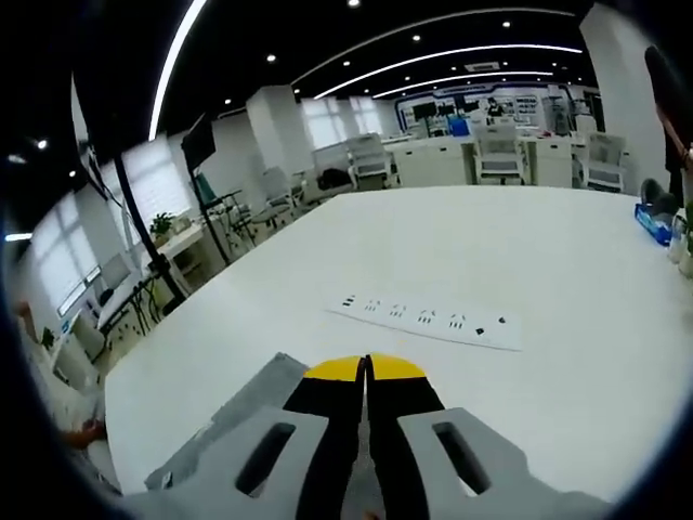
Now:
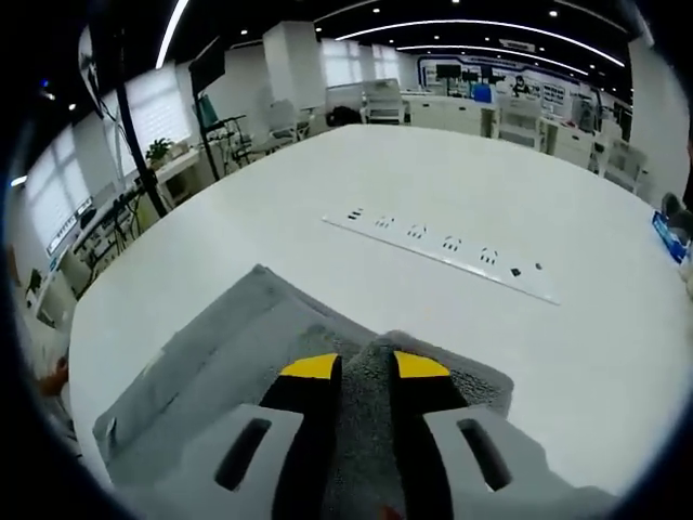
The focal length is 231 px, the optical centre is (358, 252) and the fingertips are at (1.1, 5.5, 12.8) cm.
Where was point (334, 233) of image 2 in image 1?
[334, 320]
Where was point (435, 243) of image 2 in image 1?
[413, 318]
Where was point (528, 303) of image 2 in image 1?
[494, 356]
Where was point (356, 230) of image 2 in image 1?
[351, 315]
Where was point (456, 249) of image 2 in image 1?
[429, 321]
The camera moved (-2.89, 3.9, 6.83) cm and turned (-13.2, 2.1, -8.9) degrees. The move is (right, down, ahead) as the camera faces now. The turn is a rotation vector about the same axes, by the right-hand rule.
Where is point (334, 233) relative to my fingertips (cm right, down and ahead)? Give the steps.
Match in image 1: (334, 320)
Lens distortion: too large to triangulate
Depth: about 27.2 cm
Right of the camera = (x - centre x) * depth / focal length = (334 - 358) * 27.2 / 231 = -2.8 cm
Down from the camera = (y - centre y) * depth / focal length = (233 - 252) * 27.2 / 231 = -2.2 cm
From the fingertips = (right, down, depth) - fingertips = (-2.8, -2.2, 27.2) - (1.1, 5.5, 12.8) = (-3.9, -7.7, 14.4) cm
Would the fingertips close on that exact spot? no
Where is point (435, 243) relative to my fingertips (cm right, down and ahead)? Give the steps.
Match in image 1: (413, 318)
Lens distortion: small
Without the rotation = (413, 318) rotated by (13.2, -2.1, 8.9) degrees = (396, 270)
Disparity in x = 396 - 435 = -39 px
Pixels from centre = 396 - 358 = 38 px
Depth = (focal length * move right - pixels from centre * move ahead) / disparity = (231 * (-2.89) - 38 * 6.83) / (-39) = (-667.59 - 259.54) / (-39) = -927.13 / (-39) = 23.8 cm
Right of the camera: about 8.3 cm
Down from the camera: about -1.0 cm
From the fingertips = (right, down, depth) - fingertips = (8.3, -1.0, 23.8) - (1.1, 5.5, 12.8) = (7.2, -6.5, 11.0) cm
Would the fingertips close on that exact spot? no
